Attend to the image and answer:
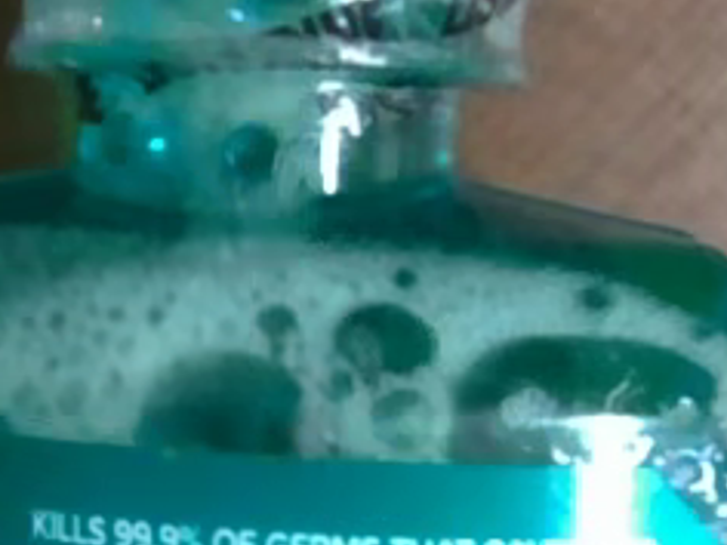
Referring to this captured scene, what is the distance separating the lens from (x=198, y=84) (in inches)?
2.47

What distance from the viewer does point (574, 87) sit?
93 mm

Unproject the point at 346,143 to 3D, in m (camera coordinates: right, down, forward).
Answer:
(-0.001, -0.008, 0.063)

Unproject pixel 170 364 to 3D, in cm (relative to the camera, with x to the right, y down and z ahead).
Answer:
(-1.0, 0.5, 5.3)

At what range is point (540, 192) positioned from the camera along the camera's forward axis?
9.4 cm

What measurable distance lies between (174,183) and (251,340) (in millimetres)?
14

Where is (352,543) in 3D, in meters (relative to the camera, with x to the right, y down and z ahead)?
(-0.001, 0.014, 0.052)

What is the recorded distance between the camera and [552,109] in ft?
0.306

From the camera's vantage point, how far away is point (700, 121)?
0.307 ft

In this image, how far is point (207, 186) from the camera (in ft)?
0.203

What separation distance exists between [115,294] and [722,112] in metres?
0.061

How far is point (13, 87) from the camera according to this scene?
92mm

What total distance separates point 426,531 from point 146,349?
0.018m

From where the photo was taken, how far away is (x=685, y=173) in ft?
0.309

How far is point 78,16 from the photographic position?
66 millimetres
